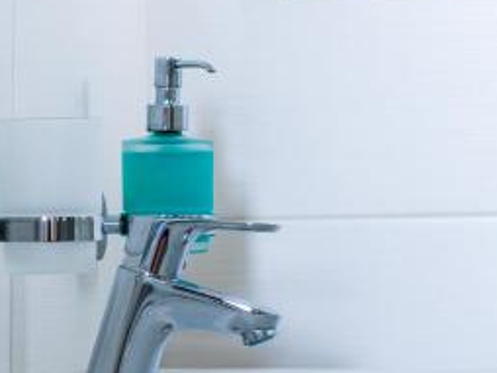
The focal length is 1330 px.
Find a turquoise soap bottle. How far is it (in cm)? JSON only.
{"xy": [169, 153], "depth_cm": 111.1}
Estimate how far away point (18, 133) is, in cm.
103.0
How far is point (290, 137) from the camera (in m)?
1.29
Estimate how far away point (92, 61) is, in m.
1.23
